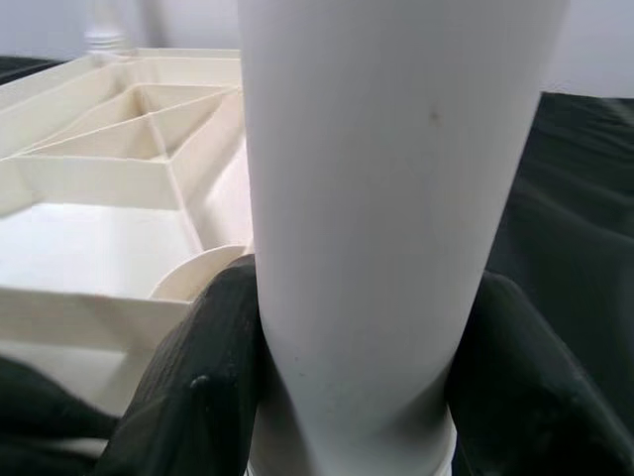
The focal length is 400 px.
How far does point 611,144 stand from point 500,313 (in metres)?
0.454

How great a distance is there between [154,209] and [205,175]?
4.8cm

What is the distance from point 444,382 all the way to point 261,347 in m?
0.031

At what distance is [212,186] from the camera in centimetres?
29.6

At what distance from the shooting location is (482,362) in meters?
0.063

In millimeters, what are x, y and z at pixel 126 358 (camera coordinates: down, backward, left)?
(55, -174, 83)

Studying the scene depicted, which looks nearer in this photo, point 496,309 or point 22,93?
point 496,309

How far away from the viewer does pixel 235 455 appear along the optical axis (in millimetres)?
61

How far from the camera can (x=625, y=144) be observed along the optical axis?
16.07 inches

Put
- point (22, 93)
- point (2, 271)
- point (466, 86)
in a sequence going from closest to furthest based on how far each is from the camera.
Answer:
point (466, 86), point (2, 271), point (22, 93)

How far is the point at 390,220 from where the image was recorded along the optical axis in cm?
5.0

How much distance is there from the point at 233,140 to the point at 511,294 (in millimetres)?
316

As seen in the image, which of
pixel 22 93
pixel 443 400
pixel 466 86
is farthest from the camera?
pixel 22 93

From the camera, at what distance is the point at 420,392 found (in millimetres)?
62

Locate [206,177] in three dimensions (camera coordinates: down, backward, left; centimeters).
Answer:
(-4.3, -30.3, 8.3)

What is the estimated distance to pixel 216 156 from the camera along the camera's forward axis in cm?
32.6

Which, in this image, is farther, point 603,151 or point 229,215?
point 603,151

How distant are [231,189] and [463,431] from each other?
0.251m

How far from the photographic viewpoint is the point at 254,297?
0.220 ft

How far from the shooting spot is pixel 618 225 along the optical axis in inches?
10.94

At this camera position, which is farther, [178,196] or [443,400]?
[178,196]

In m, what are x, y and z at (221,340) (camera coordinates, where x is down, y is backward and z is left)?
(0.016, -0.059, 0.014)
